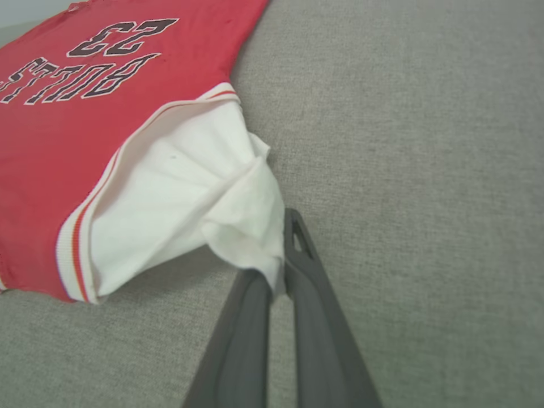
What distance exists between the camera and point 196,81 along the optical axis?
20.4cm

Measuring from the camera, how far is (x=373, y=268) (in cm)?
13.1

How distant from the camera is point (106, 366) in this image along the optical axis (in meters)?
0.133

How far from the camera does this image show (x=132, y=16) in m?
0.304

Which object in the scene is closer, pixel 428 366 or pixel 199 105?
pixel 428 366

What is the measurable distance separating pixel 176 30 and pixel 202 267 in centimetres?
23.7

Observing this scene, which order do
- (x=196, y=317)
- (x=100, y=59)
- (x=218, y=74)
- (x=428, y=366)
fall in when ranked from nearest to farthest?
(x=428, y=366) < (x=196, y=317) < (x=218, y=74) < (x=100, y=59)

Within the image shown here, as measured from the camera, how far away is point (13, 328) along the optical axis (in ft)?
0.491

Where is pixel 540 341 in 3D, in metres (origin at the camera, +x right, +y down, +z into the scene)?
(0.112, 0.057, 0.106)

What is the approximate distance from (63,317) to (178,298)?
0.217 feet

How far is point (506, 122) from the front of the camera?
0.159 meters

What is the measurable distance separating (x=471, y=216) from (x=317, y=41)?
0.177 meters

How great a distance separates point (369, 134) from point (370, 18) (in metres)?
0.140

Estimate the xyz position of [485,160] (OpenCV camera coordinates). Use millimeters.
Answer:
(120, -25, 149)

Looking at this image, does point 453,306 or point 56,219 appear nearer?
point 453,306

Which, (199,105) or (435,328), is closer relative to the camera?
(435,328)

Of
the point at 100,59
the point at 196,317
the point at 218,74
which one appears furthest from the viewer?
the point at 100,59

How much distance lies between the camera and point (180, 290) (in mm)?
142

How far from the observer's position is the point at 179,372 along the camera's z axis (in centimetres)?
12.7

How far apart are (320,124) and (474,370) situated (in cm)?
14.7

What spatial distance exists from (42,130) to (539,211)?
12.79 inches

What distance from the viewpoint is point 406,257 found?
0.131 m

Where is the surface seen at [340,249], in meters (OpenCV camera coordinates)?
(0.034, 0.022, 0.137)
